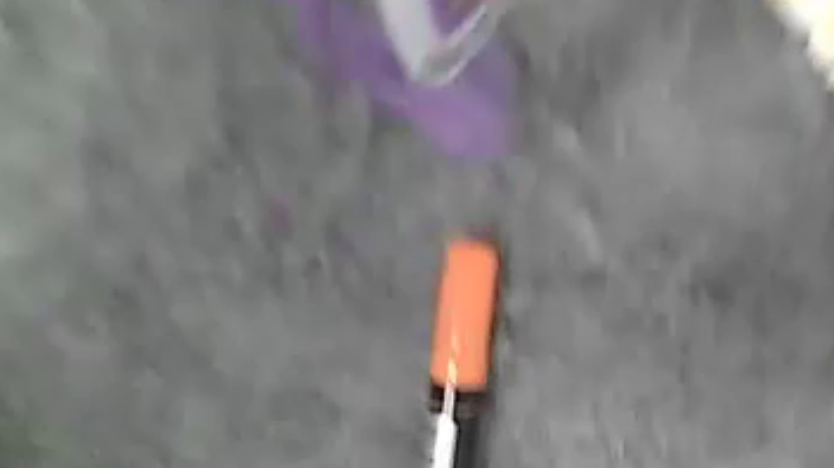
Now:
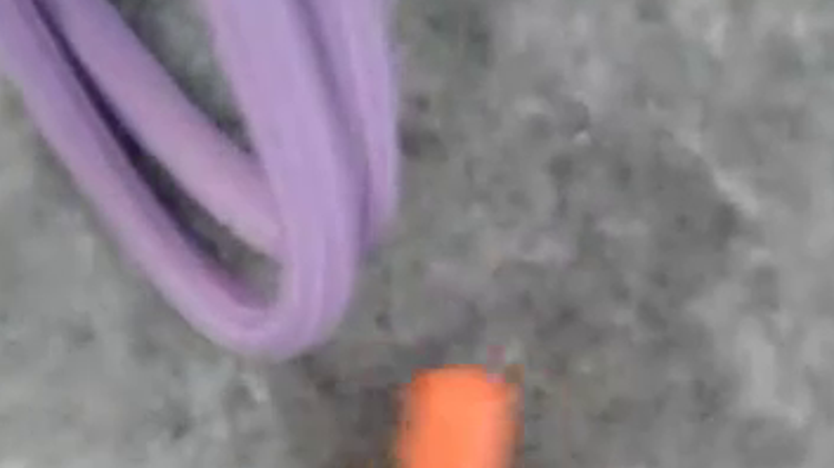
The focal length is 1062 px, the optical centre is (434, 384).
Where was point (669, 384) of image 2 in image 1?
[568, 298]
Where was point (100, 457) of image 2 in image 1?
[253, 343]
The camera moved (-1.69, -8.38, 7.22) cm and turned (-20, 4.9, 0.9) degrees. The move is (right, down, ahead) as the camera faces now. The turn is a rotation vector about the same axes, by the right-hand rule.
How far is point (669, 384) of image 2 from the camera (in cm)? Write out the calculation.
In image 1: (568, 298)
Lens distortion: small
With the camera's turn undone = (568, 298) rotated by (20, -4.9, -0.9) degrees = (479, -102)
Disparity in y = -102 − 384 = -486 px
Pixels from centre = -102 − 384 = -486 px
Depth = (focal length × move down − pixels from centre × move ahead) / disparity = (1062 × (-8.38) − (-486) × 7.22) / (-486) = (-8899.56 − (-3508.92)) / (-486) = -5390.64 / (-486) = 11.1 cm
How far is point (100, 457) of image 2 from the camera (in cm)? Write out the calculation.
In image 1: (253, 343)
Lens distortion: small
With the camera's turn undone = (253, 343) rotated by (20, -4.9, -0.9) degrees = (135, -51)
Disparity in y = -51 − 457 = -508 px
Pixels from centre = -51 − 384 = -435 px
Depth = (focal length × move down − pixels from centre × move ahead) / disparity = (1062 × (-8.38) − (-435) × 7.22) / (-508) = (-8899.56 − (-3140.7)) / (-508) = -5758.86 / (-508) = 11.3 cm
